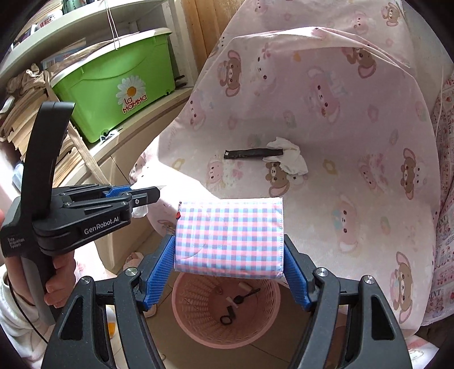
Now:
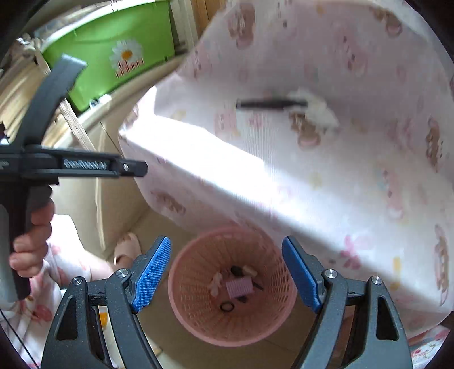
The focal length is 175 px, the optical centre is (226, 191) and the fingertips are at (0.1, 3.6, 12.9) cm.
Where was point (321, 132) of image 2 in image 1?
[291, 179]
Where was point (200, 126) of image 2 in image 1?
[194, 178]
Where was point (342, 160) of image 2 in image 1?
[305, 204]
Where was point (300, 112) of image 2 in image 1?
[276, 161]
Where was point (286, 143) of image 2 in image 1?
[259, 192]
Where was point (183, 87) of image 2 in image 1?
[182, 134]
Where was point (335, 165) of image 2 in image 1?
[296, 210]
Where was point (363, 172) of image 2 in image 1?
[322, 213]
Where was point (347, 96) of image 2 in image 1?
[321, 141]
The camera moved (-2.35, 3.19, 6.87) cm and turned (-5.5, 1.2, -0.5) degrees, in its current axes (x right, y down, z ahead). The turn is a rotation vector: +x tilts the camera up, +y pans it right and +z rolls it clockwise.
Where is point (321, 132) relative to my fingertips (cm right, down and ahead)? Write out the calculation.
Match in image 1: (291, 179)
Lens distortion: too large to triangulate
Depth by eye ≈ 18.5 cm
Right of the camera ≈ 11.8 cm
Down from the camera ≈ -7.3 cm
From the fingertips = (right, down, depth) − fingertips = (11.8, -7.3, 18.5) − (0.1, 3.6, 12.9) = (11.7, -10.9, 5.6) cm
Between the fingers? no
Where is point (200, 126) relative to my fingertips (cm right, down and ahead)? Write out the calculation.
Match in image 1: (194, 178)
Lens distortion: too large to triangulate
Depth by eye ≈ 21.0 cm
Right of the camera ≈ -3.4 cm
Down from the camera ≈ -8.2 cm
From the fingertips = (right, down, depth) − fingertips = (-3.4, -8.2, 21.0) − (0.1, 3.6, 12.9) = (-3.5, -11.8, 8.1) cm
Between the fingers? no
